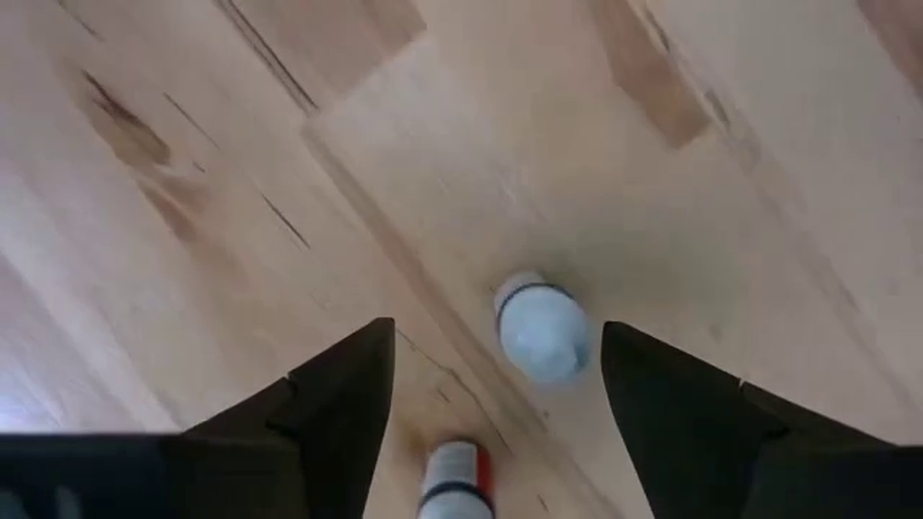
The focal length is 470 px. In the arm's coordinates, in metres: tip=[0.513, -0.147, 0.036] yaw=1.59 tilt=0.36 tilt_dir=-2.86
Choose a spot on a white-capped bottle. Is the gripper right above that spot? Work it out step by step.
White-capped bottle: pixel (544, 327)
Where the gripper would land: (508, 344)
Offset right in the image ~ 0.006 m
Offset up in the image ~ 0.008 m
Image right, in the arm's axes = (cos(yaw), sin(yaw)) = (cos(1.59), sin(1.59)) = (-0.019, 1.000)
Image up, in the arm's axes = (-sin(yaw), cos(yaw)) = (-1.000, -0.019)
Move = offset right * image right + offset up * image up = 0.006 * (-0.019, 1.000) + 0.008 * (-1.000, -0.019) = (-0.008, 0.006) m
Target = tip + move = (0.513, -0.147) + (-0.008, 0.006) = (0.505, -0.141) m
Length of the move = sqrt((-0.008)**2 + 0.006**2) = 0.010 m
Lined up (within 0.02 m)? 0.010 < 0.02, so yes
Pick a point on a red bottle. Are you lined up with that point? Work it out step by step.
Red bottle: pixel (450, 480)
Where the gripper would land: (508, 344)
Offset right in the image ~ -0.015 m
Offset up in the image ~ -0.033 m
Image right, in the arm's axes = (cos(yaw), sin(yaw)) = (cos(1.59), sin(1.59)) = (-0.019, 1.000)
Image up, in the arm's axes = (-sin(yaw), cos(yaw)) = (-1.000, -0.019)
Move = offset right * image right + offset up * image up = -0.015 * (-0.019, 1.000) + (-0.033) * (-1.000, -0.019) = (0.033, -0.014) m
Target = tip + move = (0.513, -0.147) + (0.033, -0.014) = (0.546, -0.161) m
Length of the move = sqrt(0.033**2 + (-0.014)**2) = 0.036 m
Lined up (within 0.02 m)? 0.036 >= 0.02, so no
